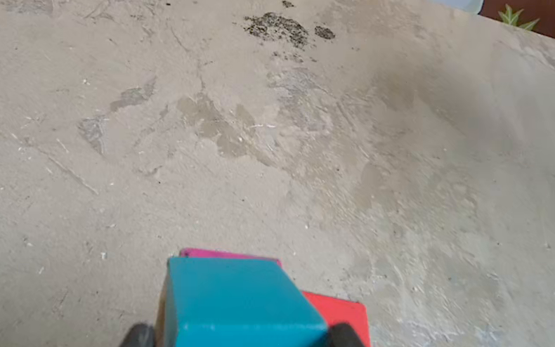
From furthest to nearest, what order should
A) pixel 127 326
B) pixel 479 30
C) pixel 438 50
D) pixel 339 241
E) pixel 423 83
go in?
pixel 479 30 → pixel 438 50 → pixel 423 83 → pixel 339 241 → pixel 127 326

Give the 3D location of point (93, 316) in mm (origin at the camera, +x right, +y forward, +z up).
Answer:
(-79, 208, -55)

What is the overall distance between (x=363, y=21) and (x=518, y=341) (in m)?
0.277

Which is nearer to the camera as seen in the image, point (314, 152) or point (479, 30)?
point (314, 152)

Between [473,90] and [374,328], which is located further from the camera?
[473,90]

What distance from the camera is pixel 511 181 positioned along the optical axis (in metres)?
0.338

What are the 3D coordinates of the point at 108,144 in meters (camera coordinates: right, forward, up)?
(-0.098, 0.266, 0.017)

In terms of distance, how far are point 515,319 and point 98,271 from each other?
208 millimetres

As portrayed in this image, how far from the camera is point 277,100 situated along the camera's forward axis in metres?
0.331

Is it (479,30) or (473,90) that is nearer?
(473,90)

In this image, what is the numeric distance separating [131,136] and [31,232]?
0.250 ft

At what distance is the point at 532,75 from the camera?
1.463 feet

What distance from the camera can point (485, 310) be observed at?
264mm

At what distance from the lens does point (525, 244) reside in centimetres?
30.3

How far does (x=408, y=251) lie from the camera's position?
0.906 ft

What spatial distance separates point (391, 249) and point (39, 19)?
0.279 meters

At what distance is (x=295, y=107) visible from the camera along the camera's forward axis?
12.98 inches

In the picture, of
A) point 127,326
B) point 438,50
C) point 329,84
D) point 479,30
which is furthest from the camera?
point 479,30

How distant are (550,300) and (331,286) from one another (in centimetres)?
12.4

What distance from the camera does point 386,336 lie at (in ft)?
0.787

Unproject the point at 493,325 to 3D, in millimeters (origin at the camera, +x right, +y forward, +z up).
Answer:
(105, 260, -67)

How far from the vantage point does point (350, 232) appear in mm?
274

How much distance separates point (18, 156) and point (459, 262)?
0.246 m
